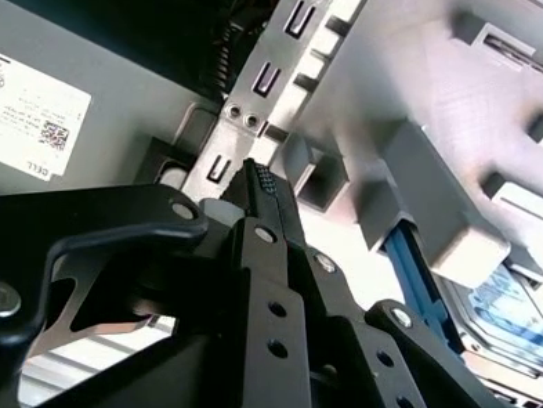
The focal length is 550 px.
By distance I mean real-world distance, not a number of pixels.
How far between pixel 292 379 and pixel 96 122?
156mm

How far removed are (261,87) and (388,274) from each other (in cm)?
28.8

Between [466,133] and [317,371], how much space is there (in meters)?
0.316

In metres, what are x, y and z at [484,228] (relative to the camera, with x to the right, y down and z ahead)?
(0.096, 0.012, 0.257)

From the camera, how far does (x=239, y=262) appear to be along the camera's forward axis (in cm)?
10.5

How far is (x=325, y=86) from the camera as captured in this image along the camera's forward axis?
0.362m

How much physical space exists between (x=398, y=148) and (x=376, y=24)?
7.9 cm

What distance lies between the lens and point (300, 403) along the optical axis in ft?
0.242

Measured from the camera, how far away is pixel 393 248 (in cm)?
36.5

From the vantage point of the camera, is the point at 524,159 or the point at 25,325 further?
the point at 524,159

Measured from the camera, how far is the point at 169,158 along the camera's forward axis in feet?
0.670

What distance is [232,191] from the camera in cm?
15.5

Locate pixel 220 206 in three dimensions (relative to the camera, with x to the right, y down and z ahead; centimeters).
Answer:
(-1.3, 0.1, 13.4)

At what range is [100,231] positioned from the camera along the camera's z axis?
3.67 inches

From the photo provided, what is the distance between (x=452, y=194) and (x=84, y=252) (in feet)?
0.753

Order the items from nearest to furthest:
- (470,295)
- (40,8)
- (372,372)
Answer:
(372,372)
(40,8)
(470,295)

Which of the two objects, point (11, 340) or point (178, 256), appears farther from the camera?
point (178, 256)

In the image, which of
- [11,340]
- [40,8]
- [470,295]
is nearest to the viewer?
[11,340]

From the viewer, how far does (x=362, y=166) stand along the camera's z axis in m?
0.390

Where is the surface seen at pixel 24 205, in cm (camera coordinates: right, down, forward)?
(-4.2, 0.0, 9.0)

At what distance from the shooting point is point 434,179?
31.0 centimetres

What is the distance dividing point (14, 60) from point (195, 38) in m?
0.099
